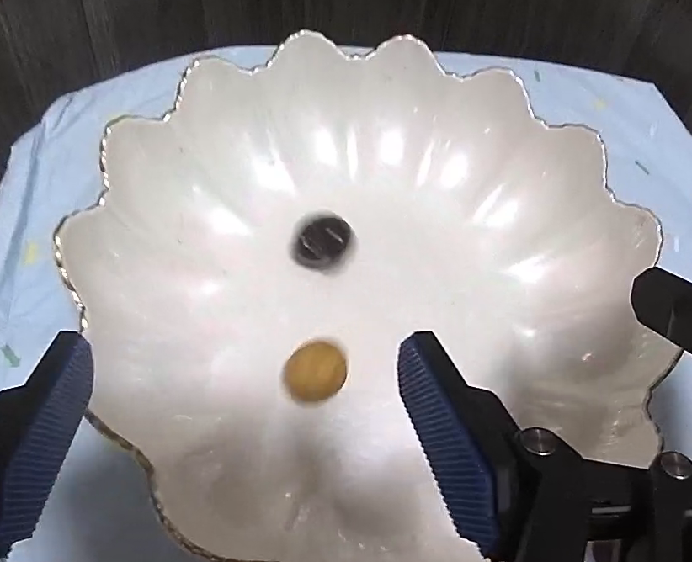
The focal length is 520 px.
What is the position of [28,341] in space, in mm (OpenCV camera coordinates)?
(-152, 34, 218)

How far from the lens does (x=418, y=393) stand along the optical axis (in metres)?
0.11

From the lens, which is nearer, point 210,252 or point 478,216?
point 210,252

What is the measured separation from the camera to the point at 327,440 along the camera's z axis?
22.5 centimetres

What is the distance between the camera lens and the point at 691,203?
0.35 metres

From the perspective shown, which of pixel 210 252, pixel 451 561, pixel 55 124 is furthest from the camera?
pixel 55 124

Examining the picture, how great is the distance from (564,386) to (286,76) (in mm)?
222

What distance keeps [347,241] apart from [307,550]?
162mm

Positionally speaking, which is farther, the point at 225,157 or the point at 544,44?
the point at 544,44

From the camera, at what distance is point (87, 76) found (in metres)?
0.35

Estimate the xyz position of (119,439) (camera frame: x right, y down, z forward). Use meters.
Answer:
(-0.071, 0.055, 0.154)

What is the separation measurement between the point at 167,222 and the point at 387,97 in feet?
0.48

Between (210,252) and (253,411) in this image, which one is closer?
(253,411)

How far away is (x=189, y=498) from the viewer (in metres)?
0.16

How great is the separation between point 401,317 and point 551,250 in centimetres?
9.8

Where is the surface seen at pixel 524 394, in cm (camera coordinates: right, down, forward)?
(9.1, 5.8, 24.9)

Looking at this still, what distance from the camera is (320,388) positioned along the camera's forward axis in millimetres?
235

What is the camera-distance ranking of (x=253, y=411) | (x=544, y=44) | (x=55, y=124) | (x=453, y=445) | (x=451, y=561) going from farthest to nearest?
1. (x=544, y=44)
2. (x=55, y=124)
3. (x=253, y=411)
4. (x=451, y=561)
5. (x=453, y=445)

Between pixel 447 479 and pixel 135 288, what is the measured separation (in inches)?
6.59

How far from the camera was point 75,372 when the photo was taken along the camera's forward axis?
0.10m

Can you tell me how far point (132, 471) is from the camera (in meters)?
0.20

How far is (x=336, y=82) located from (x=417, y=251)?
0.11m

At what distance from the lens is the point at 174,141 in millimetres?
239
